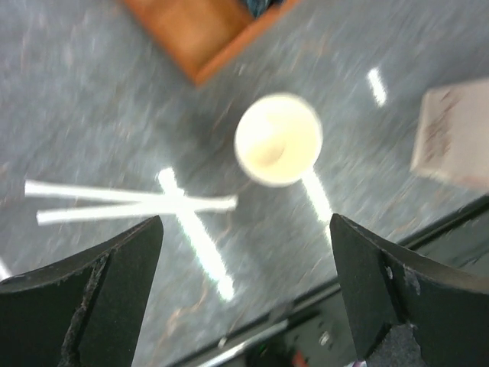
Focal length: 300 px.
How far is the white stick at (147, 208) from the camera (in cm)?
36.6
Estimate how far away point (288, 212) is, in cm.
41.1
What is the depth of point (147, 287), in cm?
12.8
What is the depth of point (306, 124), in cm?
30.7
